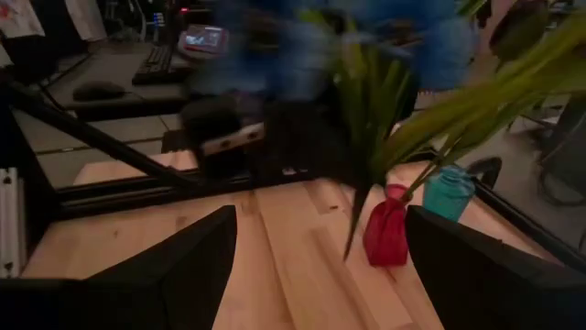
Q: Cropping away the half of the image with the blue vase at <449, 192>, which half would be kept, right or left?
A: Left
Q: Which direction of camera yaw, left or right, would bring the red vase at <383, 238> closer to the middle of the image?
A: Right
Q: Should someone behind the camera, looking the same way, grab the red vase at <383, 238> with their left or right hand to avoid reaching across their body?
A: Right
